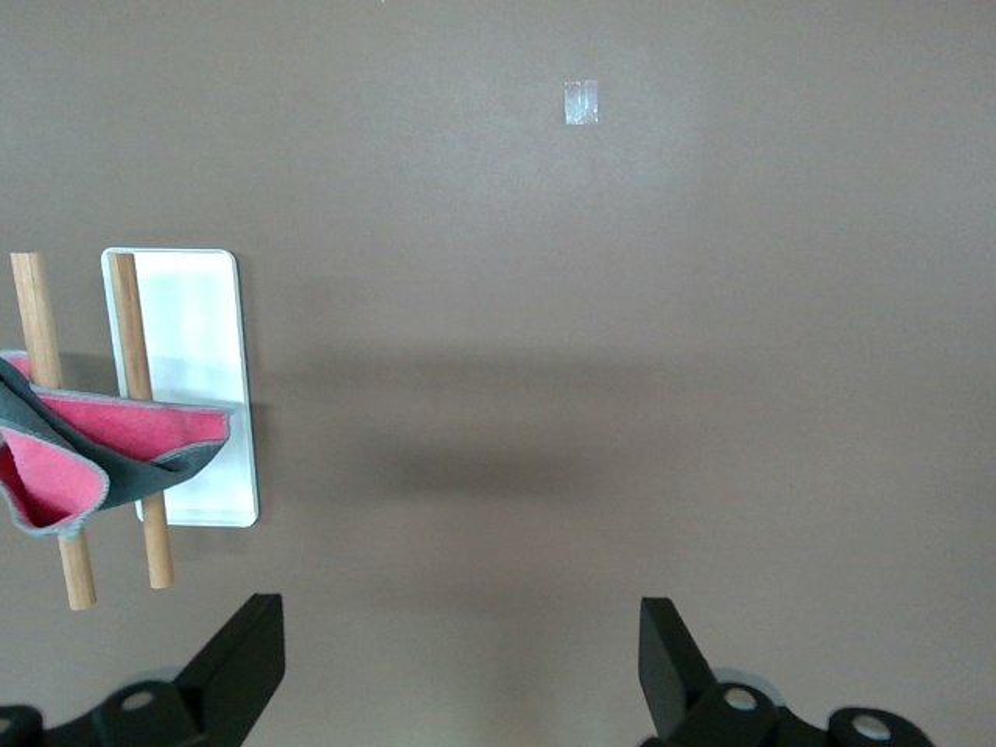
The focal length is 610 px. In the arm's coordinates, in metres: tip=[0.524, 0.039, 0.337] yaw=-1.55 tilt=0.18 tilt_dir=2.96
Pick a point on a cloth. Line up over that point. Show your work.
Cloth: pixel (81, 455)
Going straight down, the gripper lands at: (504, 345)
Offset right in the image ≈ -0.260 m
Offset up in the image ≈ -0.036 m
Image right, in the arm's axes = (cos(yaw), sin(yaw)) = (cos(-1.55), sin(-1.55)) = (0.021, -1.000)
Image up, in the arm's axes = (-sin(yaw), cos(yaw)) = (1.000, 0.021)
Move = offset right * image right + offset up * image up = -0.260 * (0.021, -1.000) + (-0.036) * (1.000, 0.021) = (-0.041, 0.259) m
New position = tip + move = (0.524, 0.039) + (-0.041, 0.259) = (0.483, 0.298) m
Length of the move = sqrt((-0.041)^2 + 0.259^2) = 0.262 m
Lined up before the move (within 0.02 m)? 0.262 >= 0.02, so no
